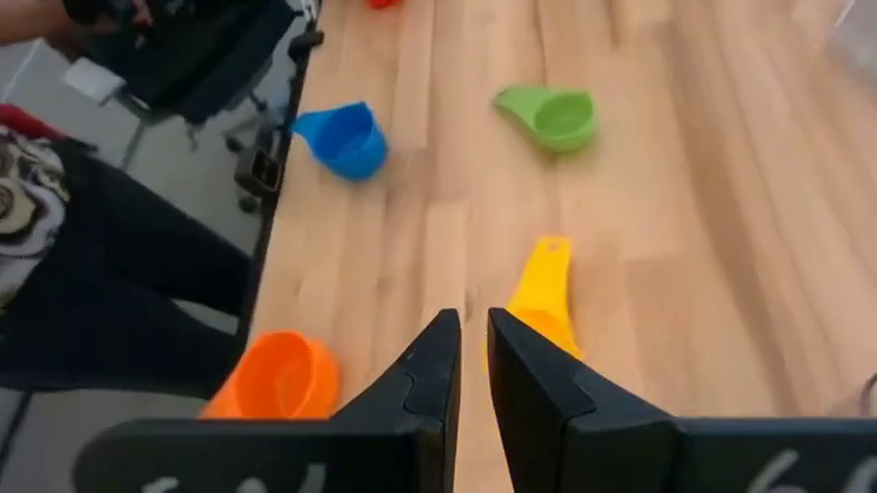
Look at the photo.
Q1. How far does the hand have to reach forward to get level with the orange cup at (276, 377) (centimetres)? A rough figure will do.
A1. Roughly 25 centimetres ahead of the tips.

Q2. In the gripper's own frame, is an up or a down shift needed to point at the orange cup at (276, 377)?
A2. You'd move down.

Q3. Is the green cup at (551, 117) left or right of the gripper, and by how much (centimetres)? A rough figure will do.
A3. 11 centimetres to the right or so.

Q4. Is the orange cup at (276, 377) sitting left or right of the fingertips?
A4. Left, as far as I can tell.

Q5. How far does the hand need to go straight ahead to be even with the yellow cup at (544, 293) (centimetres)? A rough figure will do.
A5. About 22 centimetres.

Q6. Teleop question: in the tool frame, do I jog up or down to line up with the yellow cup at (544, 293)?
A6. Move down.

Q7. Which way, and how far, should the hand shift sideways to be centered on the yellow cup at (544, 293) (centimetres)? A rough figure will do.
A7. Maybe 8 centimetres to the right.

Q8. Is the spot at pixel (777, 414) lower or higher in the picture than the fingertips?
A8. In the picture, the spot at pixel (777, 414) appears lower than the fingertips.

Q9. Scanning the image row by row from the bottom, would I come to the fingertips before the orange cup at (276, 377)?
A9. No.

